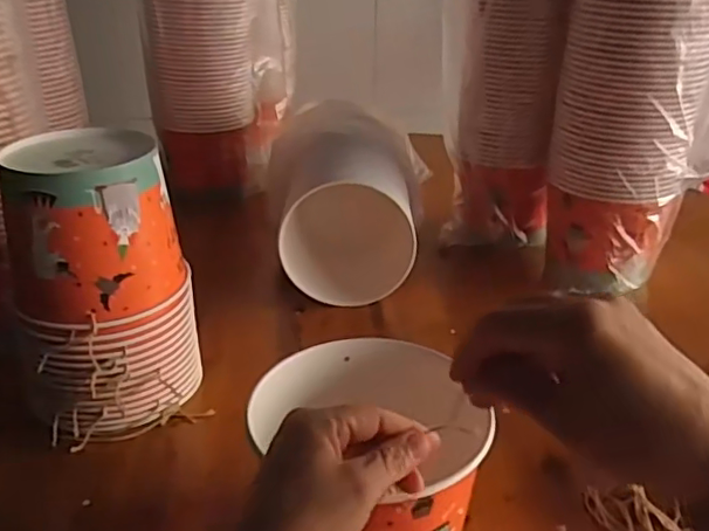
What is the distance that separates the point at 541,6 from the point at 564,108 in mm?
126

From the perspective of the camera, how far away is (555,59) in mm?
836

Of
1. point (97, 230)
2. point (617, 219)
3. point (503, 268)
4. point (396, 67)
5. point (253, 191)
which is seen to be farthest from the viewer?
point (396, 67)

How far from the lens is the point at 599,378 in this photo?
0.262 m

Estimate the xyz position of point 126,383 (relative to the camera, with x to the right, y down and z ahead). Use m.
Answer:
(-0.206, 0.106, 0.600)

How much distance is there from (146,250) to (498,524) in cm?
37.3

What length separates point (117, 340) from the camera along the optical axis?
1.915 ft

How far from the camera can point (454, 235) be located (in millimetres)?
1001

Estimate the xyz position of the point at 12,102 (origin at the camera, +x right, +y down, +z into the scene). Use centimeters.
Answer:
(-33.9, -16.2, 65.8)

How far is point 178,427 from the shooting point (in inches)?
24.92

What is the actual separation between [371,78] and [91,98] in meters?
0.737

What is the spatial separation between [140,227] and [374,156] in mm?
378

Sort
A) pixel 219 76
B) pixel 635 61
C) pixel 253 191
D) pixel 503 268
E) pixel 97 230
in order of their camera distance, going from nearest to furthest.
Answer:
pixel 97 230, pixel 635 61, pixel 503 268, pixel 219 76, pixel 253 191

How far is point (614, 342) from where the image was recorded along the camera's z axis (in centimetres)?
26.1

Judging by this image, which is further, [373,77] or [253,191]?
[373,77]

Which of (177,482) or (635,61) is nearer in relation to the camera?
(177,482)

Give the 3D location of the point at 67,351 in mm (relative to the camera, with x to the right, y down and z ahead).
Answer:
(-253, 76, 584)

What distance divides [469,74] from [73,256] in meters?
0.593

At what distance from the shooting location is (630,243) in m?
0.828

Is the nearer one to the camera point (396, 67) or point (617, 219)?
point (617, 219)

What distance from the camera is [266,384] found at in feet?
1.499

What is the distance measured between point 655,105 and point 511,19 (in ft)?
0.689

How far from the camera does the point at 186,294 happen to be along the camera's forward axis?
2.166 feet
